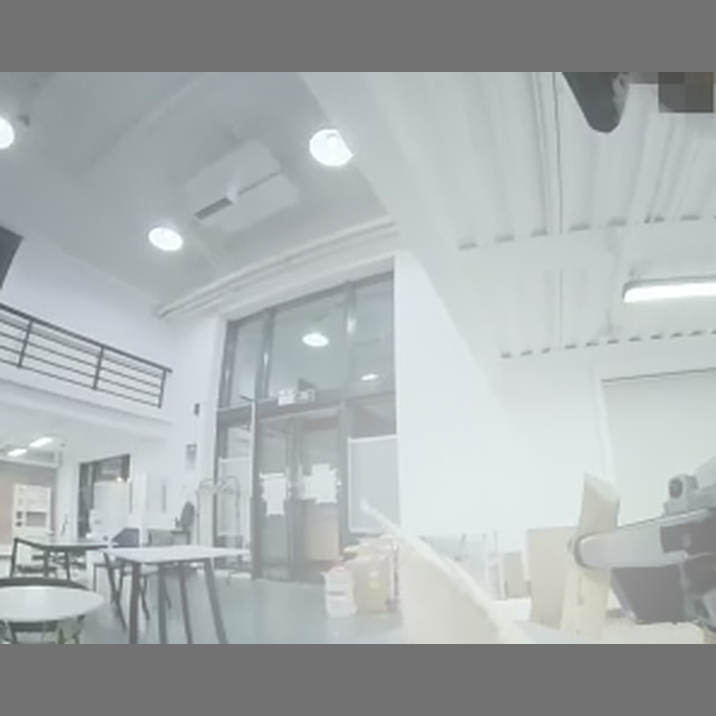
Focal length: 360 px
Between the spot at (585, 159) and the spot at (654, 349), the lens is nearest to the spot at (585, 159).
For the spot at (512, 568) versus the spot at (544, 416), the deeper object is the spot at (544, 416).
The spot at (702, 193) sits 5 ft from the camera.
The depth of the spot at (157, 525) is 18 ft.
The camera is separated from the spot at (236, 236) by 21 ft.
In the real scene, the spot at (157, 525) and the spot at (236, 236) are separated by 16 ft, point to point.
